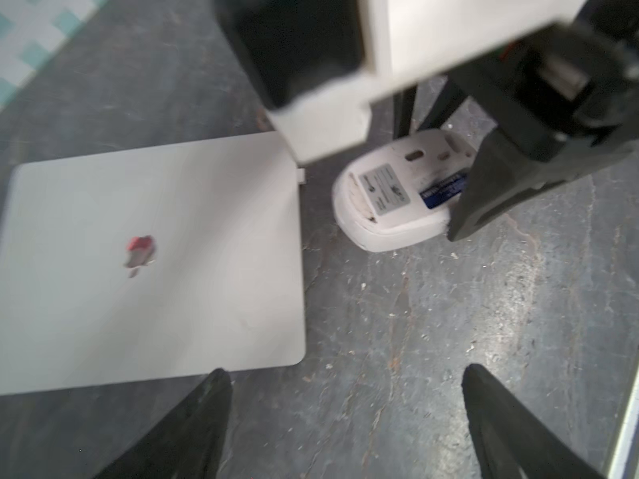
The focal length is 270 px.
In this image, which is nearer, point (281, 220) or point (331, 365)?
point (331, 365)

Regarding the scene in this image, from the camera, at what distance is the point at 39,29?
1.280 ft

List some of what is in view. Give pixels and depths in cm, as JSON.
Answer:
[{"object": "laptop", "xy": [83, 249], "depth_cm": 29.1}]

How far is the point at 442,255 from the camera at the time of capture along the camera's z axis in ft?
0.779

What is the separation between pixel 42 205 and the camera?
0.316 m

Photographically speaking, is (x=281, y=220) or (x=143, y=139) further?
(x=143, y=139)

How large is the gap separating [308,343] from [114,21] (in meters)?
0.464

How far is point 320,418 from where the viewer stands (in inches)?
8.87

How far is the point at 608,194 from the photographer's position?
0.225 meters

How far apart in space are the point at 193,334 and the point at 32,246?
7.95 inches

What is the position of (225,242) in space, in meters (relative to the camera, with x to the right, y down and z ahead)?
(-0.087, 0.002, 0.264)

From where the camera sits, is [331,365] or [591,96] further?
[331,365]

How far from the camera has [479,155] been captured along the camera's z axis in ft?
0.355

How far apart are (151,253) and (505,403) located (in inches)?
11.63

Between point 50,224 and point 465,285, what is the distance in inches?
16.45

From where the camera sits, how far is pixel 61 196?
1.035 ft

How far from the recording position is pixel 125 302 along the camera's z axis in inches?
10.55

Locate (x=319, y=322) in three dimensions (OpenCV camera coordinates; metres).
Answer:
(0.002, 0.069, 0.242)
